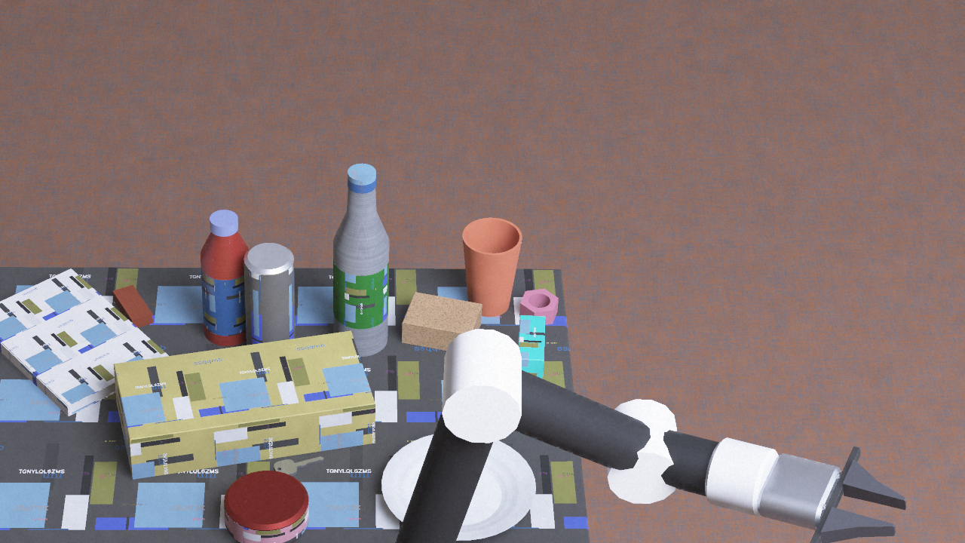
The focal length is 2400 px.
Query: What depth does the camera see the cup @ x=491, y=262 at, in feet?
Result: about 8.6 feet
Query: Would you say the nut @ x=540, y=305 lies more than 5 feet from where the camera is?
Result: yes
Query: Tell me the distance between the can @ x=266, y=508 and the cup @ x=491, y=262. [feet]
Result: about 1.3 feet
